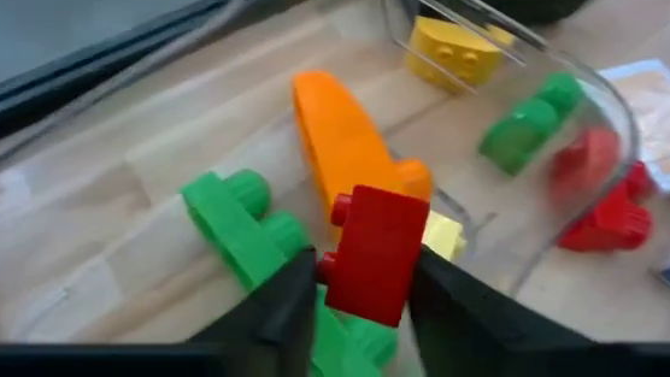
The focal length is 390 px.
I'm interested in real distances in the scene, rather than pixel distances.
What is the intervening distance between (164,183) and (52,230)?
65 mm

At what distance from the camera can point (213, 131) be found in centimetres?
25.0

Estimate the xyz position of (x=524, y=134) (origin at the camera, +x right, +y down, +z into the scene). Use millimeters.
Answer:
(107, -31, 223)

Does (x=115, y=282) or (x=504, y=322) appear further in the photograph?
(x=115, y=282)

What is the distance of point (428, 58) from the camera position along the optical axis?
0.268m

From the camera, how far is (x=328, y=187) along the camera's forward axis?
198 mm

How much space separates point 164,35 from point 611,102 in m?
0.296

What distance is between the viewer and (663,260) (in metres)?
0.218

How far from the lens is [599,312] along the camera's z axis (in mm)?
208

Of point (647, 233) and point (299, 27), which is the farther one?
point (299, 27)

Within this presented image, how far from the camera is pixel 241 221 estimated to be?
19.1 centimetres

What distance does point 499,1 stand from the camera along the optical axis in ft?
0.884

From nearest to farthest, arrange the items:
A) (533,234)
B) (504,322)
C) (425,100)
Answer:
(504,322), (533,234), (425,100)

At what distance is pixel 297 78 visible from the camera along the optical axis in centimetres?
23.1

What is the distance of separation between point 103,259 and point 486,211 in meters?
0.219

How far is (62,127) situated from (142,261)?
0.113m

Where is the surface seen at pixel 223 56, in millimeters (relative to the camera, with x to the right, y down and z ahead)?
(-80, -95, 280)
